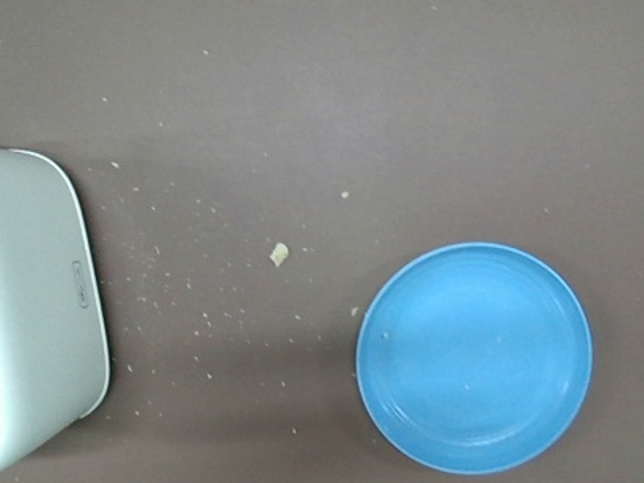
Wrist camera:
I'd like to know the width of the blue plate. Give it in cm. Answer in a sentence.
=> Side to side, the width of the blue plate is about 19.8 centimeters.
Give me the range from the camera to the blue plate. Give it in cm. Answer in a sentence.
=> The z-distance from the camera to the blue plate is 53.7 centimeters.
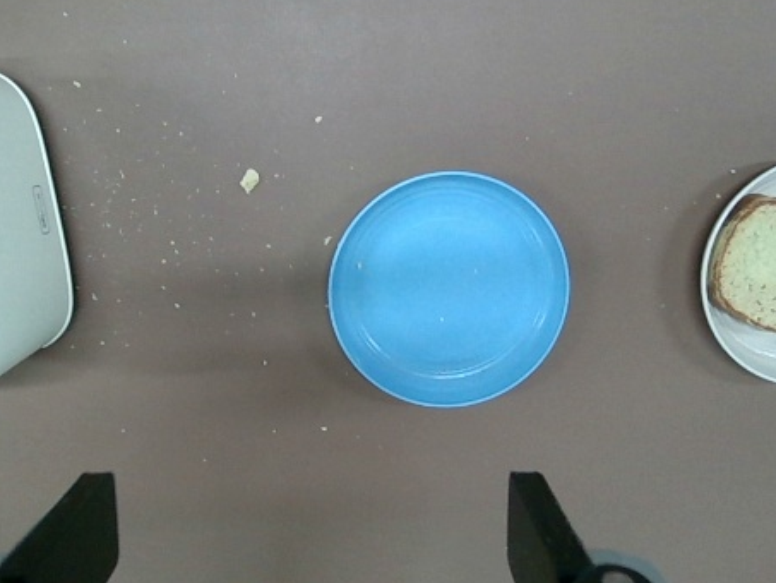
Give me the range from the camera to the blue plate. Give it in cm. Answer in a sentence.
=> The z-distance from the camera to the blue plate is 56.2 centimeters.
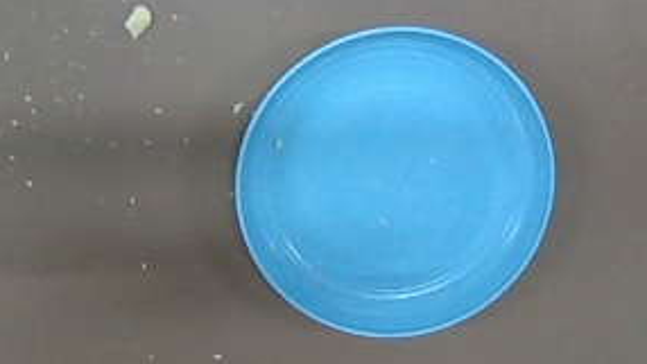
Give me the range from the camera to the blue plate. Give it in cm. Answer in a sentence.
=> The z-distance from the camera to the blue plate is 55.9 centimeters.
